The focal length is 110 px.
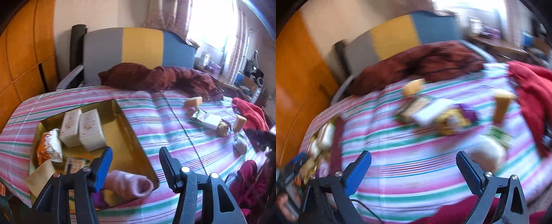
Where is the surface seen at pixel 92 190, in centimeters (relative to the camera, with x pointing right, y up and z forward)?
(-2.9, -4.8, 5.7)

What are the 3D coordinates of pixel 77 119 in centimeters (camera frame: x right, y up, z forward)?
(-15.2, 0.1, 24.9)

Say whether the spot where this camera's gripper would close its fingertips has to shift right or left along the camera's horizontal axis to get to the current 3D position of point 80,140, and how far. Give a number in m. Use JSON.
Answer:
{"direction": "left", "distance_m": 0.119}

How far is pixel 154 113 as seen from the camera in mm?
367

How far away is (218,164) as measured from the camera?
22.2 cm

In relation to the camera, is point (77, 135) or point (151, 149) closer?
point (77, 135)

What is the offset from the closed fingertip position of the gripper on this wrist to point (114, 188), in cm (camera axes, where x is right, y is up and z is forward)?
(-3.6, -8.1, 2.0)

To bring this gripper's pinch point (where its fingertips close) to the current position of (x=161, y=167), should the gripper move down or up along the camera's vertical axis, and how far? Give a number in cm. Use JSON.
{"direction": "down", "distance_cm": 7.5}

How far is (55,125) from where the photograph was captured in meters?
0.273

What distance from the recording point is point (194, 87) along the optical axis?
457 millimetres

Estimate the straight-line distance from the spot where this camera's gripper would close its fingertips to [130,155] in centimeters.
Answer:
12.7

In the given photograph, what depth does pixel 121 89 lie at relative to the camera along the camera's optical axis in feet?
1.495

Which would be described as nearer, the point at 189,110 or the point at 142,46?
the point at 189,110

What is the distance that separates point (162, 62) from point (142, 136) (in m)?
0.867

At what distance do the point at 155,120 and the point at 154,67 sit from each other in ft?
2.480

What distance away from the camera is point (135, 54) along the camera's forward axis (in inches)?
32.25

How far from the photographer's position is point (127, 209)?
155mm

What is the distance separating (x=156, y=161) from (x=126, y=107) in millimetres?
213

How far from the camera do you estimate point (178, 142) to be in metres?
0.277

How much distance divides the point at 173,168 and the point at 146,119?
25.9cm

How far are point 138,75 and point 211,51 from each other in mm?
1486

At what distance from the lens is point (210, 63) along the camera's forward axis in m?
1.050

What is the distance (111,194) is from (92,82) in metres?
0.979

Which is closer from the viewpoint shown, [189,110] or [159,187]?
[159,187]

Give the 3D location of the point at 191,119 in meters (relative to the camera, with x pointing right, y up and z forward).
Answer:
(0.199, 0.005, 0.340)

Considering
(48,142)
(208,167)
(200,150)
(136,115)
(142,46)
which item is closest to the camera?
(48,142)

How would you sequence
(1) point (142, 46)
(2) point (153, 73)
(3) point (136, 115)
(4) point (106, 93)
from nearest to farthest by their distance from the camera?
(3) point (136, 115)
(2) point (153, 73)
(4) point (106, 93)
(1) point (142, 46)
